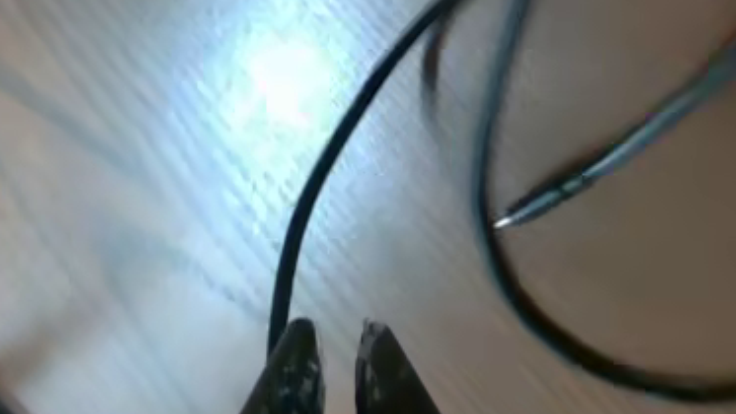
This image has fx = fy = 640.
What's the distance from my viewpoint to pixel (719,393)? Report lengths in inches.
Close to 8 in.
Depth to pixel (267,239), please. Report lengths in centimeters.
It's about 24 cm away.
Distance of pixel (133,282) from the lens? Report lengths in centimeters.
27 cm from the camera.
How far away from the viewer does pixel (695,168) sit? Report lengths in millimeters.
That's 177 mm.
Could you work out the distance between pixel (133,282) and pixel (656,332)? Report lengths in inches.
About 8 in, straight-line.
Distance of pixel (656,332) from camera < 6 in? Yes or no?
No
